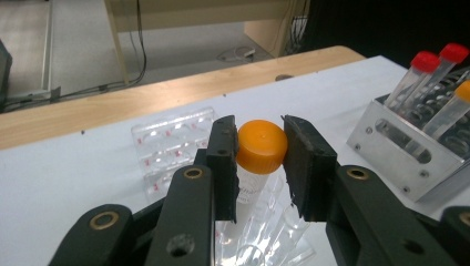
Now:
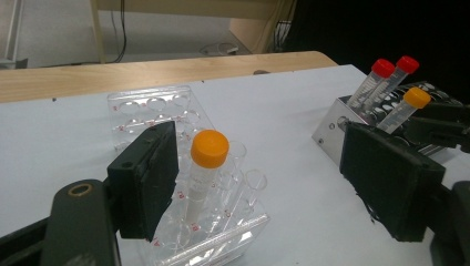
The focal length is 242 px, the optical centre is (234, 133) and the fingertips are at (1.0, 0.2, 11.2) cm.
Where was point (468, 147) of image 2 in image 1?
out of view
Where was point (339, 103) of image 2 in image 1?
[376, 105]
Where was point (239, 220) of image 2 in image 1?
[284, 256]
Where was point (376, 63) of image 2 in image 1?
[416, 58]
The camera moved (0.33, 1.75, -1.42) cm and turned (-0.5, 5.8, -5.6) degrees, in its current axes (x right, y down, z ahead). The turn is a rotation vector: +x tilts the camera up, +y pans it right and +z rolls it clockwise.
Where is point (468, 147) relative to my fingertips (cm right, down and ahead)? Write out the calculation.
In image 1: out of view, so can't triangulate
Depth by eye ≈ 20.9 cm
Right of the camera ≈ 20.4 cm
Down from the camera ≈ 1.3 cm
Offset = (right, down, depth) - fingertips = (20.4, 1.3, 20.9) - (1.0, 0.2, 11.2) = (19.4, 1.1, 9.7) cm
Between the fingers? no
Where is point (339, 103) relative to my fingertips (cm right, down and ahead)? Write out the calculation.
In image 1: (376, 105)
Lens distortion: small
Without the rotation = (376, 105) rotated by (0.5, -5.8, 5.6) degrees = (347, 116)
Disparity in y = 116 - 103 = 13 px
Pixels from centre = 116 - 133 = -17 px
Depth = (focal length · move down - pixels from centre · move ahead) / disparity = (242 · 1.75 - (-17) · (-1.42)) / 13 = (423.5 - 24.14) / 13 = 399.36 / 13 = 30.7 cm
Right of the camera = (x - centre x) · depth / focal length = (339 - 234) · 30.7 / 242 = 13.3 cm
Down from the camera = (y - centre y) · depth / focal length = (103 - 133) · 30.7 / 242 = -3.8 cm
Offset = (right, down, depth) - fingertips = (13.3, -3.8, 30.7) - (1.0, 0.2, 11.2) = (12.3, -4.0, 19.5) cm
Between the fingers? no
